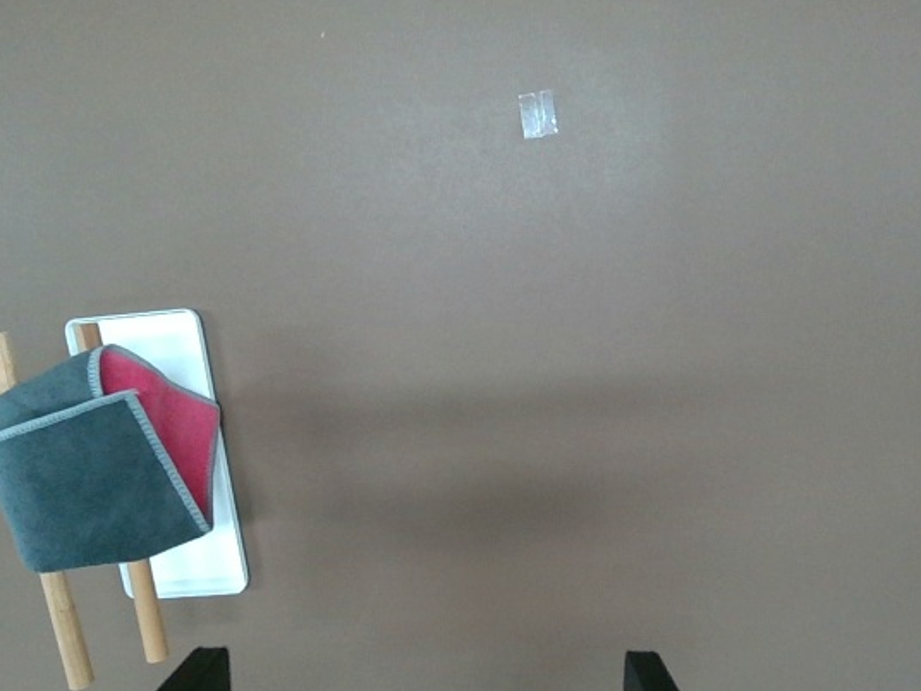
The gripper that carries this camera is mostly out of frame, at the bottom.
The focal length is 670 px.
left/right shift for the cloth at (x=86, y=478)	Left 236 mm.
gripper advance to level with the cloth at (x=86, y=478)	257 mm.
